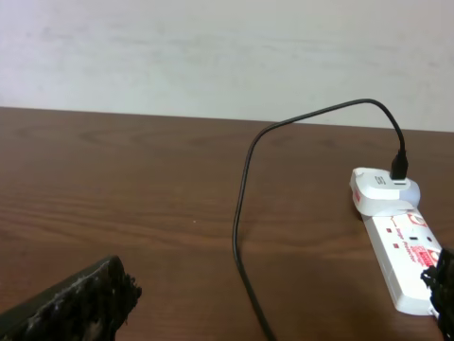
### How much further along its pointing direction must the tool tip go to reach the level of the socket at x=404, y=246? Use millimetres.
170mm.

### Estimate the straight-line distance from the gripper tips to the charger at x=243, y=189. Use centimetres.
27.2cm.

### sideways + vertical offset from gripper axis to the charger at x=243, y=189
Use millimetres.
Left 37mm / down 103mm.

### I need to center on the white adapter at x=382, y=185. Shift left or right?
Right.

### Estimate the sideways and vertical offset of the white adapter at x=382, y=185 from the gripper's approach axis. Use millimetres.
Right 117mm / down 83mm.

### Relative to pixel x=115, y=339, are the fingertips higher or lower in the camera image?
Higher.

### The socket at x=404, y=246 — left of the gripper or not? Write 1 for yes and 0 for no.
0

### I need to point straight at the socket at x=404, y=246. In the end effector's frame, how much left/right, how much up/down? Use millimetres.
Right 127mm / down 122mm.

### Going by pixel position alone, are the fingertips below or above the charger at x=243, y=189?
Below.

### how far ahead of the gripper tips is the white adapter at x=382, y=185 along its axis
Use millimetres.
225mm.

